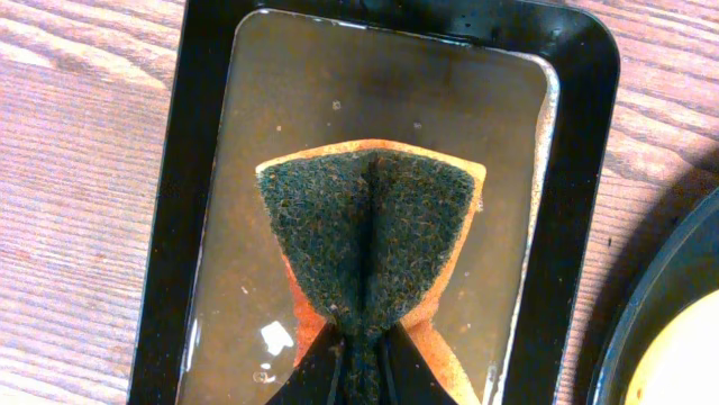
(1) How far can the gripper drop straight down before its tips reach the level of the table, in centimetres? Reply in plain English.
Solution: To bring its tips level with the table, the hand must descend 10cm.
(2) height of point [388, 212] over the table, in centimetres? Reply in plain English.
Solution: Measured up from the table, point [388, 212] is at 10cm.
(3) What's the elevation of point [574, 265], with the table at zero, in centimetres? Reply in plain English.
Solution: Point [574, 265] is 3cm above the table.
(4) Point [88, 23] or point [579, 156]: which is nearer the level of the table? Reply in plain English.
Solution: Of point [88, 23] and point [579, 156], point [88, 23] is lower.
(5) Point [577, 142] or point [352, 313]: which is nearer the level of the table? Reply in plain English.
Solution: The one that's lower is point [577, 142].
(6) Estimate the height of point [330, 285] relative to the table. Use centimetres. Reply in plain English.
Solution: Point [330, 285] is 11cm above the table.
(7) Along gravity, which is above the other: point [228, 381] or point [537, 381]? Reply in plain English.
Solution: The one that's higher is point [537, 381].
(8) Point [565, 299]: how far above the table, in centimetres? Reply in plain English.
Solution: Point [565, 299] is 3cm above the table.
